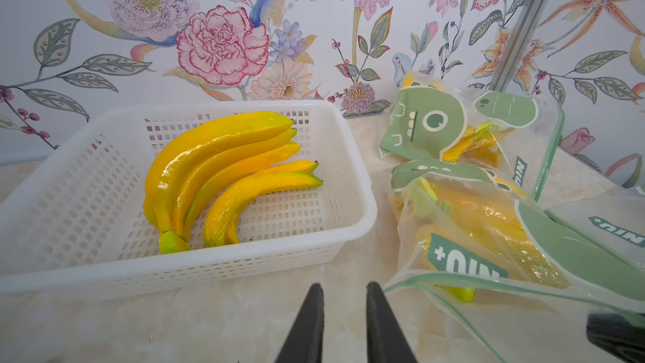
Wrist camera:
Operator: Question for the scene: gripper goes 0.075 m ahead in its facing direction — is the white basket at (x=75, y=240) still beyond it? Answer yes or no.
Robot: Yes.
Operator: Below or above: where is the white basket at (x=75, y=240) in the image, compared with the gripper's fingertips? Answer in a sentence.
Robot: In the image, the white basket at (x=75, y=240) is above the gripper's fingertips.
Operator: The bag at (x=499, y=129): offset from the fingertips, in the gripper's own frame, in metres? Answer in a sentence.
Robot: Go 0.259 m right, 0.067 m down and 0.333 m forward.
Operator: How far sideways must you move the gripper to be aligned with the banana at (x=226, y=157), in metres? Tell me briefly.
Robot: Estimate: 0.155 m left.
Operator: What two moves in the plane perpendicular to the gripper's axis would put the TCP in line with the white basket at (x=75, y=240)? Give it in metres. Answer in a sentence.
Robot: Move 0.298 m left and 0.114 m down.
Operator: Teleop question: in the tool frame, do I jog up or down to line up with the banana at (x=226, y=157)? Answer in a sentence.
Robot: It's down.
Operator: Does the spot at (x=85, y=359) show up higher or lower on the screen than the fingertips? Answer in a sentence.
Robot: In the picture, the spot at (x=85, y=359) appears lower than the fingertips.
